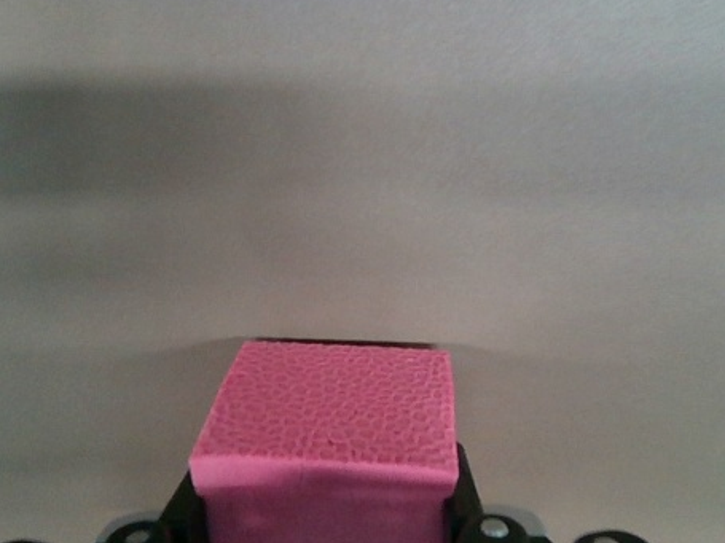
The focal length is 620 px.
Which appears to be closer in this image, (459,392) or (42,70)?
(42,70)

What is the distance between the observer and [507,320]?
181 millimetres

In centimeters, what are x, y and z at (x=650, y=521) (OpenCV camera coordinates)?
(9.9, 8.6, 21.2)

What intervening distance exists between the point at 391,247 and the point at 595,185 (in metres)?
0.058

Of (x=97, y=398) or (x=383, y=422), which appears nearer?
(x=383, y=422)

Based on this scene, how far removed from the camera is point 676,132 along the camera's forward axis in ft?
0.519

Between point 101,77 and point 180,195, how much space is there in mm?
35

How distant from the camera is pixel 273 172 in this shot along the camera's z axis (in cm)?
16.3

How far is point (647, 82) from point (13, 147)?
0.164 metres

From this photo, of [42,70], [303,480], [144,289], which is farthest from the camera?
[144,289]

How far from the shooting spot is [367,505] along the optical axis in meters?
0.130

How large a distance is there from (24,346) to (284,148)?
0.100 meters

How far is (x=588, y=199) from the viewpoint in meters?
0.165

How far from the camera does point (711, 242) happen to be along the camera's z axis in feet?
0.560

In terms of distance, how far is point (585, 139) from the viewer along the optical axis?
0.159m

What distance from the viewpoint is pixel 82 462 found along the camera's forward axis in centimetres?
20.3

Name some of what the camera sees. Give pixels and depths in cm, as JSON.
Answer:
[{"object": "red block", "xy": [330, 473], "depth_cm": 12.8}]

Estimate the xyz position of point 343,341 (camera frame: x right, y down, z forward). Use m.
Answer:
(-0.006, 0.021, 0.183)
